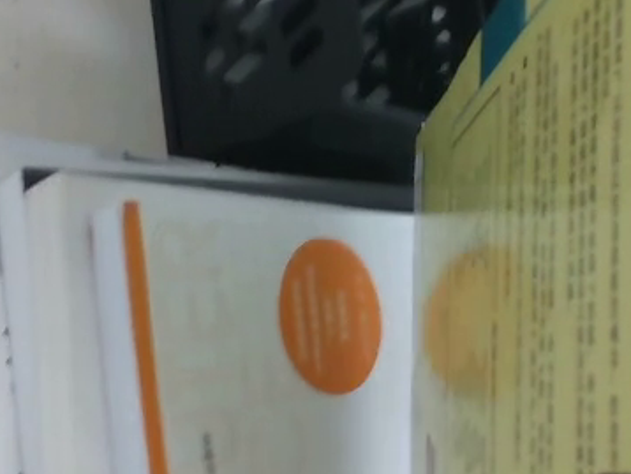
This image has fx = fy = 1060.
Give the depth of point (32, 85) relative to the camera. In cm, please. Number only.
=> 42.0
Give the depth of point (80, 57) relative to the camera. In cm, please. Number only.
=> 43.9
Give the depth of point (173, 60) relative to the camera. In cm, please. Number only.
=> 46.1
Give the depth of point (2, 101) relative to the camera. In cm, please. Number only.
=> 40.9
